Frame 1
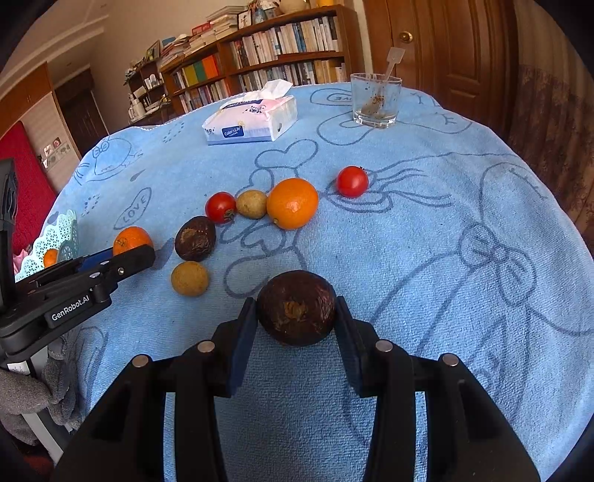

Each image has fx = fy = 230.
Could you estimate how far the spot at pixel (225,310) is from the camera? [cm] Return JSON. {"estimate_cm": 14.2}
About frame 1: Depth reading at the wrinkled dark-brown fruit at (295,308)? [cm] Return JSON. {"estimate_cm": 10.3}
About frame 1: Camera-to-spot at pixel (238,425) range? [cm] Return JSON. {"estimate_cm": 9.1}
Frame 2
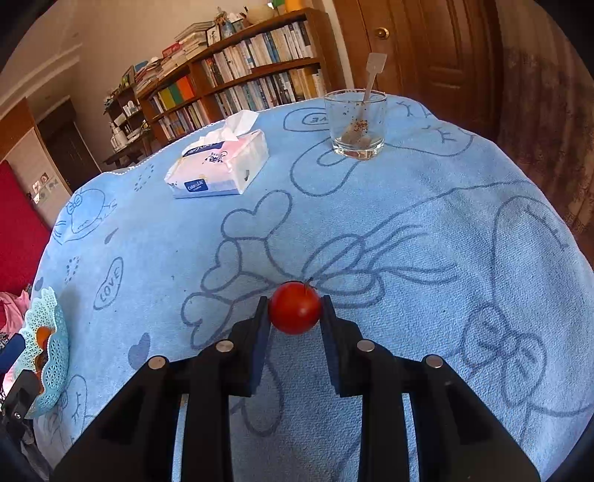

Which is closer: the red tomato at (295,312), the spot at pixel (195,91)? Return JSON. {"estimate": "red tomato at (295,312)"}
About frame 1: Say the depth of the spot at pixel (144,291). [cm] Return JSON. {"estimate_cm": 16.4}
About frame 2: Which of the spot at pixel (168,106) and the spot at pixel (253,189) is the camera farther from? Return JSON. {"estimate": "spot at pixel (168,106)"}
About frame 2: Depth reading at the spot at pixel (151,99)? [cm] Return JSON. {"estimate_cm": 139.3}
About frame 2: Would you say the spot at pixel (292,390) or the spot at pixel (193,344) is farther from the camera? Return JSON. {"estimate": "spot at pixel (193,344)"}
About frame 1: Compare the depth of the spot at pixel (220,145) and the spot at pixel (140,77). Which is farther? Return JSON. {"estimate": "spot at pixel (140,77)"}
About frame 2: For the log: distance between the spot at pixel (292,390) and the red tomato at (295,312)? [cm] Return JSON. {"estimate_cm": 5.4}
